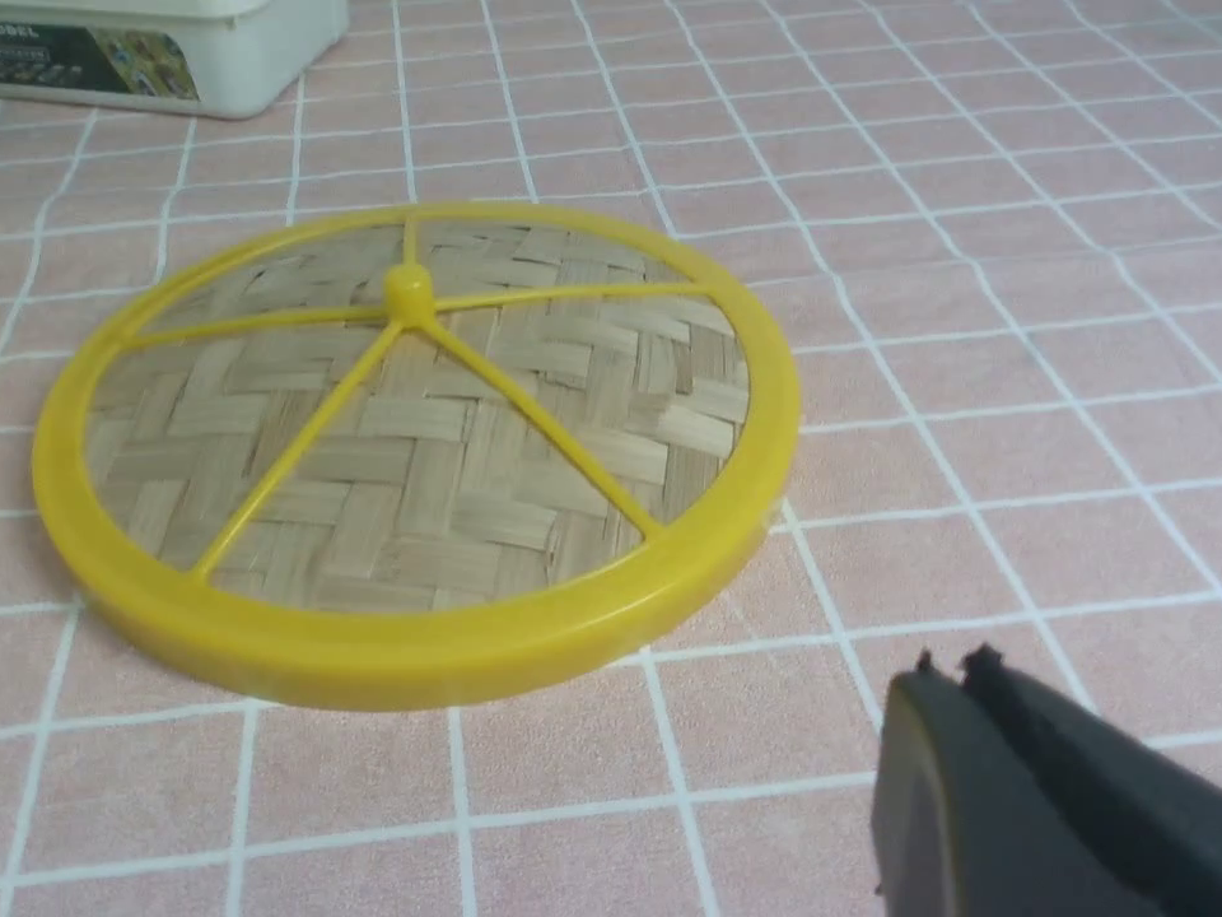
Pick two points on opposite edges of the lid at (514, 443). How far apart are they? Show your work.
Physical span ≈ 21.4 cm
Endpoints: (40, 509), (799, 405)
Apparent span = √((799 - 40)² + (509 - 405)²) = 766 px
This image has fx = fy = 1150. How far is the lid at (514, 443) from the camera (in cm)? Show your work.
Distance = focal length × physical span / apparent span = 1150 × 21.4 / 766 = 32.1 cm
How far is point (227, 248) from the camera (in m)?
0.456
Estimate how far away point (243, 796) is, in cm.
27.1
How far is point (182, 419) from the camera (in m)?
0.339
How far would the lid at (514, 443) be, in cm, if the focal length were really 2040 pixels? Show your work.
Distance = focal length × physical span / apparent span = 2040 × 21.4 / 766 = 57.0 cm
